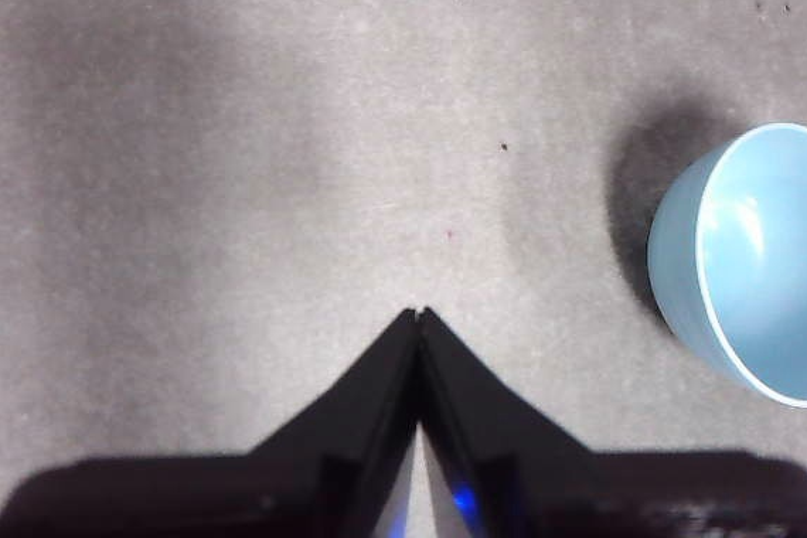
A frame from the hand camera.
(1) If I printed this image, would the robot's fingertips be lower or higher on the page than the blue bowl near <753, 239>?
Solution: lower
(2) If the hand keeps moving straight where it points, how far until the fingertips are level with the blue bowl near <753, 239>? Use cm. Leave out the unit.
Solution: 20.2
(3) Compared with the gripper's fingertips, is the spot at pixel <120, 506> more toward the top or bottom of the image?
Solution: bottom
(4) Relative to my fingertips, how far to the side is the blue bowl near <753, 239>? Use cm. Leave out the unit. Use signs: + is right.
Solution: 17.4
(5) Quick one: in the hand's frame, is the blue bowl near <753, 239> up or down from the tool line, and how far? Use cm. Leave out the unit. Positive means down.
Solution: 6.6
